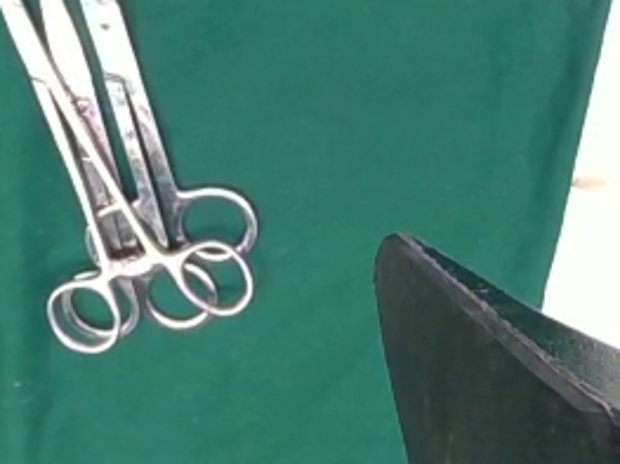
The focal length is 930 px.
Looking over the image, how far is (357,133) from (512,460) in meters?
0.190

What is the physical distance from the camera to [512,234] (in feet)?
0.988

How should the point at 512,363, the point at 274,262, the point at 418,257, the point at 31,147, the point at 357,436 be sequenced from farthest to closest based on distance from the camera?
the point at 357,436 → the point at 274,262 → the point at 31,147 → the point at 418,257 → the point at 512,363

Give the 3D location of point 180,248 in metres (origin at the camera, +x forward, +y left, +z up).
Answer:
(0.300, 0.042, -0.005)

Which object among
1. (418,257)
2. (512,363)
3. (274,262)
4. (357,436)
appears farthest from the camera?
(357,436)

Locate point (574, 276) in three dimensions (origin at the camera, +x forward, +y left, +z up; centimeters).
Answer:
(31.3, -8.3, -1.3)

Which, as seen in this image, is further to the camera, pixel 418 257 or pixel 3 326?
pixel 3 326

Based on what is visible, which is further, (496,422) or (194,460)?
(194,460)

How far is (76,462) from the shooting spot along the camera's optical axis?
0.351 metres

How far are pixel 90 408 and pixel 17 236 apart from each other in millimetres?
75

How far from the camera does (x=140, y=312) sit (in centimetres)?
31.5

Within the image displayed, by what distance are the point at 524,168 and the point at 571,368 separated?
0.650ft

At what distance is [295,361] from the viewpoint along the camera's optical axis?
327 mm

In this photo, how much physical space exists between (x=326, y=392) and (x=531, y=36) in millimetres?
141

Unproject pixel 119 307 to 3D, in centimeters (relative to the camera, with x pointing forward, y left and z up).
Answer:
(31.4, 6.5, -2.6)

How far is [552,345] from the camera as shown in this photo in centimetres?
10.3

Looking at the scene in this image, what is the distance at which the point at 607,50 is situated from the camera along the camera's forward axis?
0.894ft

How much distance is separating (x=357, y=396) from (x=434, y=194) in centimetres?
8.4

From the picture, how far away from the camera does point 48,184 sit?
28.9cm

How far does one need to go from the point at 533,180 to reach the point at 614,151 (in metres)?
0.024

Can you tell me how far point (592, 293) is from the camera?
12.46 inches

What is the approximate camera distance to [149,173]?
286mm

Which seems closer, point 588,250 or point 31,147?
point 31,147
